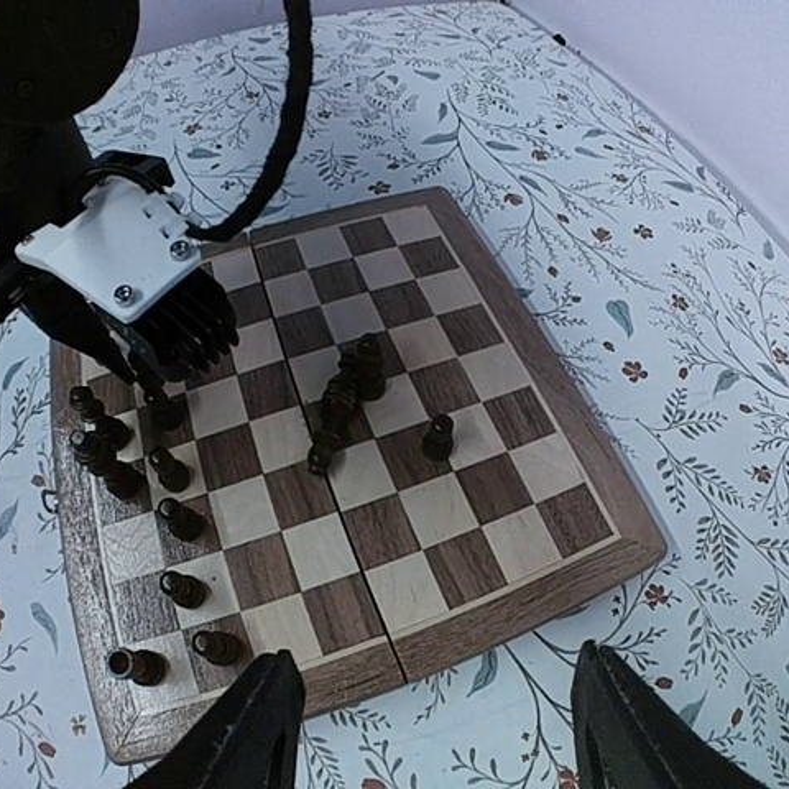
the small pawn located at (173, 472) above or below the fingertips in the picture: above
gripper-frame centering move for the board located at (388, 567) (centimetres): 2 left; 9 down
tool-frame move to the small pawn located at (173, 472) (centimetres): 12 left; 5 down; 14 forward
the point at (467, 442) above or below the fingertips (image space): above
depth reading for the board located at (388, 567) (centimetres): 24
